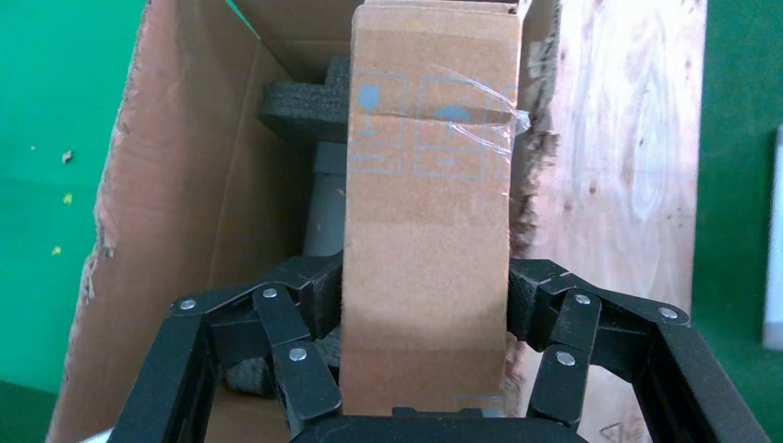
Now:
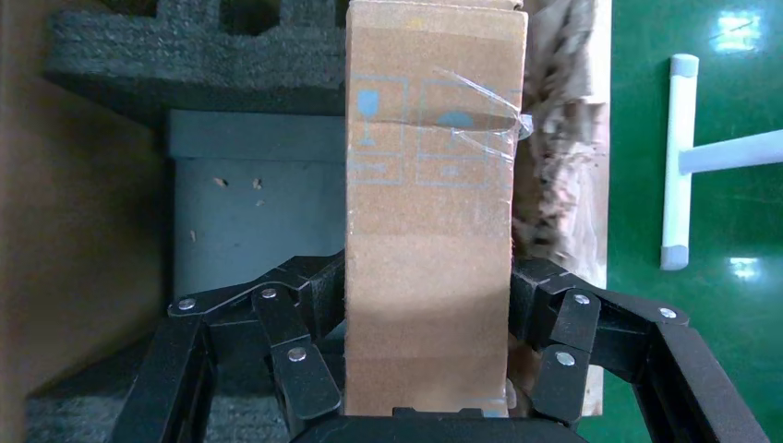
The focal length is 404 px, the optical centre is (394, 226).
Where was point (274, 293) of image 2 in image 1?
on the gripper
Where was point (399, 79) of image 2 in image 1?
moved
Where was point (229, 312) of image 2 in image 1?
on the gripper
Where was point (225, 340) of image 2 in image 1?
on the gripper
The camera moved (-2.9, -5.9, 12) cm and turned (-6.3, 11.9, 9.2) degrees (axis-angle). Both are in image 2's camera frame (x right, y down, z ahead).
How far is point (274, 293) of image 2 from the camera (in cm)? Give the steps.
In image 1: it moves with the camera, so can't triangulate
Depth ≈ 10.9 cm
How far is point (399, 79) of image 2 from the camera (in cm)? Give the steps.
In image 1: it moved, so can't triangulate
Depth ≈ 11.7 cm
